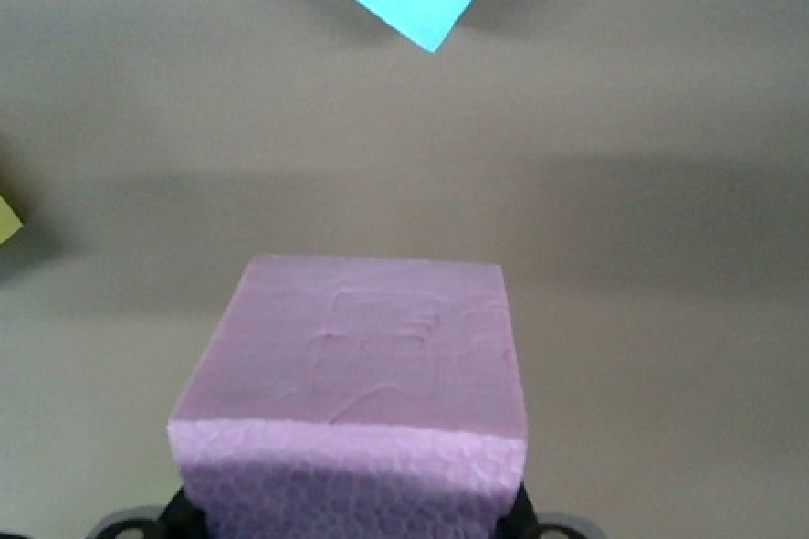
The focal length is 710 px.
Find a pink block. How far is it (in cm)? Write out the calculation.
Pixel: (349, 421)
Edge pixels: (176, 457), (525, 457)
Apparent size = 525 − 176 = 349 px
True size ≈ 5.9 cm
Distance from the camera = focal length × true size / apparent size = 710 × 5.9 / 349 = 12.0 cm
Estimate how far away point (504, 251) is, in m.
0.327
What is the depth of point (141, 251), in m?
0.340
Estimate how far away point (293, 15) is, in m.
0.286
